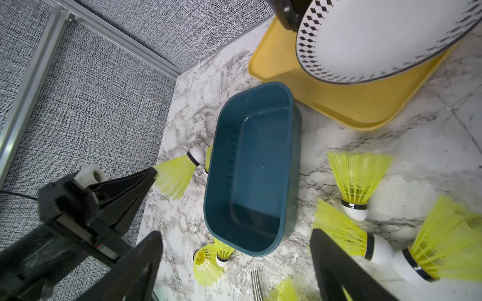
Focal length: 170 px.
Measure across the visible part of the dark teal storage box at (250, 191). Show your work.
Real span ≈ 25.3 cm
Edge pixels: (247, 254), (257, 86)
Span in the image = sqrt((257 - 247)^2 + (254 - 86)^2) = 168 px
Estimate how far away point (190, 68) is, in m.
0.742
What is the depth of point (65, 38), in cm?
55.4
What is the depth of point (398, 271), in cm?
16.6
